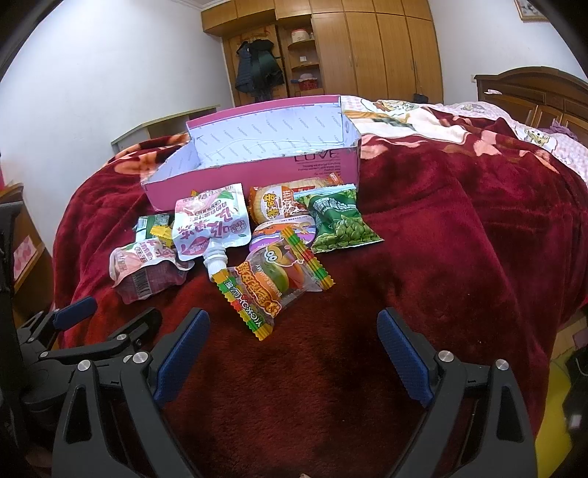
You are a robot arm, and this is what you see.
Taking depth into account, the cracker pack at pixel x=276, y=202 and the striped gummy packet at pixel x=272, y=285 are 10.6 cm apart.
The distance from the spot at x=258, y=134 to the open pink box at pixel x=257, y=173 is 17.3 cm.
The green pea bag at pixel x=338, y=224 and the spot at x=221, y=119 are 30.7 cm apart.
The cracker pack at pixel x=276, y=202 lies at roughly 21.5 cm from the camera.
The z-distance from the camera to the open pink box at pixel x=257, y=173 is 22.3 cm.
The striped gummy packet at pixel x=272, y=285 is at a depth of 13.2 cm.
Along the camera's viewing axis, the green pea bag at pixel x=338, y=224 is 16.3 cm out.
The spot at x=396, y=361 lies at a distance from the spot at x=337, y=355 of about 3.7 cm.
